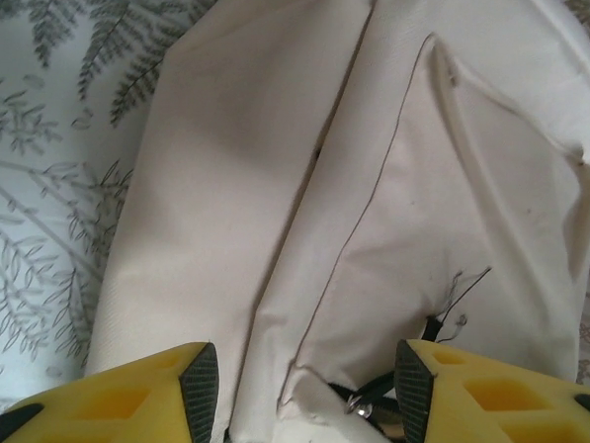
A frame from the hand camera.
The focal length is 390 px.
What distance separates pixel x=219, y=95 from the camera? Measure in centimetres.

12.0 cm

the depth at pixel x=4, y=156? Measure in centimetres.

11.4 cm

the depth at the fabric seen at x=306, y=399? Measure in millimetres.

166 mm

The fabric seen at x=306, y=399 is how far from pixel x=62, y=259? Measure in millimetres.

111 mm

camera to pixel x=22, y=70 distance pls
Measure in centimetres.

11.1 cm

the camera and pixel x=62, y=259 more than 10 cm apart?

yes

